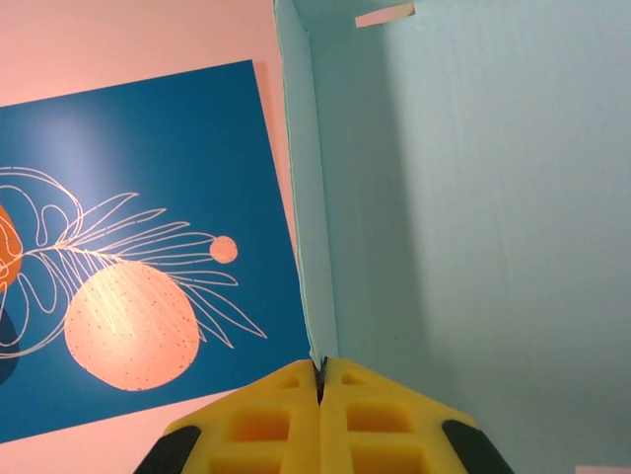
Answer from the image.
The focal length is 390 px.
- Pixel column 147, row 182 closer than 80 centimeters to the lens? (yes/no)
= Yes
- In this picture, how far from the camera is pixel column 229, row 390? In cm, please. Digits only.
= 52.9
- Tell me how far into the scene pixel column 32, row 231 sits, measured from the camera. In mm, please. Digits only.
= 490
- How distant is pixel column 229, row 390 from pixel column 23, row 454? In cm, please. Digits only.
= 28.9
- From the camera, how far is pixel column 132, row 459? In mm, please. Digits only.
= 532
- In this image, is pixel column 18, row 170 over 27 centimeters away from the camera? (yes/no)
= Yes
